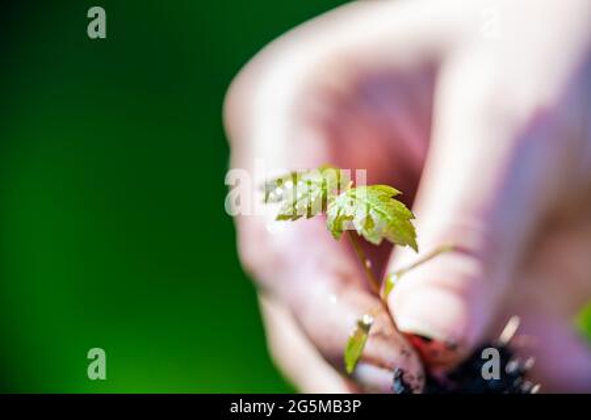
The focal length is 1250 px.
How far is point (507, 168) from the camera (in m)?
0.316
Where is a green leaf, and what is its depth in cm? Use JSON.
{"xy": [372, 215], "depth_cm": 26.7}
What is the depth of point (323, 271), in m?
0.315
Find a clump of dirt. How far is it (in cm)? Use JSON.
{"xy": [476, 376], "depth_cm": 29.7}
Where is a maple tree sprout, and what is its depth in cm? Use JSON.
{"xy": [351, 218], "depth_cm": 26.9}
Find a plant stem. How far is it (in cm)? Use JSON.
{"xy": [364, 263], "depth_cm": 28.1}
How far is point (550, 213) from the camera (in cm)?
34.1
